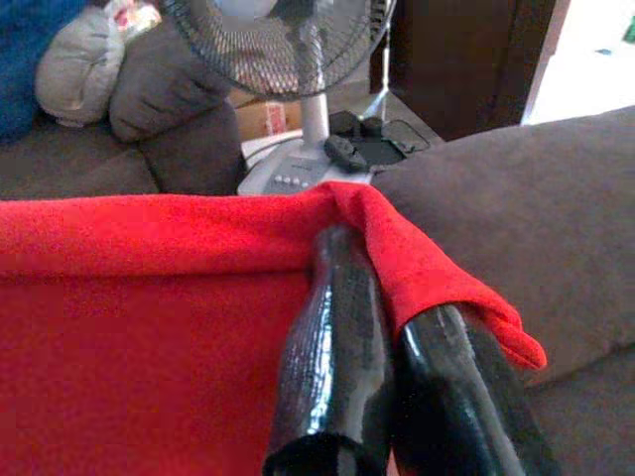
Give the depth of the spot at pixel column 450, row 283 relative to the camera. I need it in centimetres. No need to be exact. 6 centimetres
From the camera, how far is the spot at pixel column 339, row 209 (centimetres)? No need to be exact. 10 centimetres
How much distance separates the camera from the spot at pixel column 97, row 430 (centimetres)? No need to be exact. 10 centimetres
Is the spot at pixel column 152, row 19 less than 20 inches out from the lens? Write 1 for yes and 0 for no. 0
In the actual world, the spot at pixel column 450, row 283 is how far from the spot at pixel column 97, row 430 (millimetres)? 94 millimetres
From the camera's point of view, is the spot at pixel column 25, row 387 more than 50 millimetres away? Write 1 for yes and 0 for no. 1
